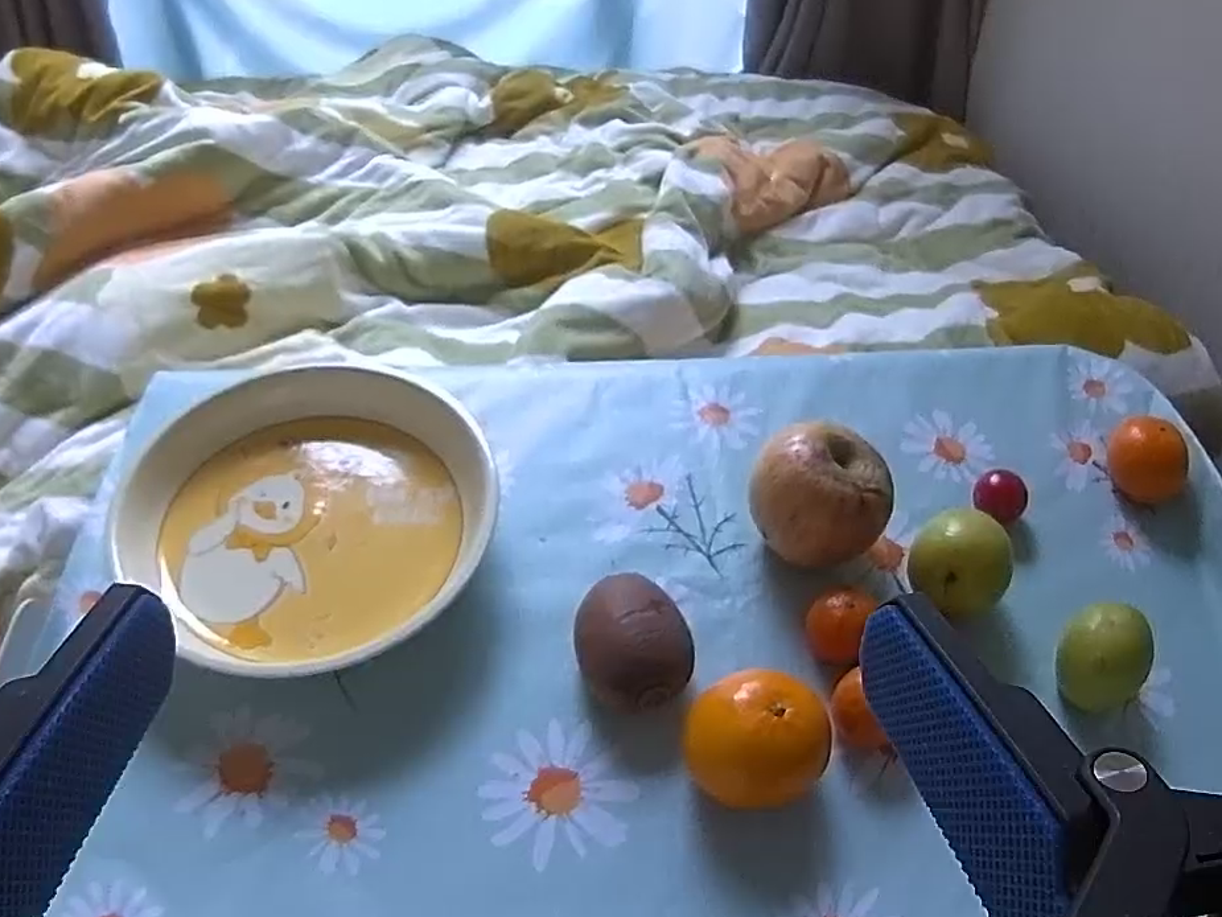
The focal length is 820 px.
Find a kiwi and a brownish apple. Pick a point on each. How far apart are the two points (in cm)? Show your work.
Kiwi: pixel (634, 644), depth ≈ 31.4 cm
Brownish apple: pixel (819, 475), depth ≈ 34.6 cm
Gap across the image ≈ 10.8 cm
Depth gap = 34.6 - 31.4 = 3.2 cm
Total distance = sqrt(gap across the image^2 + depth gap^2) = sqrt(10.8^2 + 3.2^2) = 11.3 cm
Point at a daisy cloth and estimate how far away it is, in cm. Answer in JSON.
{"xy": [423, 822], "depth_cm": 28.8}
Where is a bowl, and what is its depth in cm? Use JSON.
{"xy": [307, 521], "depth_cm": 40.2}
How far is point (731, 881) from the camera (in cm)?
26.1
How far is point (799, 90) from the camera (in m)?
1.302
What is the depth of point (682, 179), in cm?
92.6
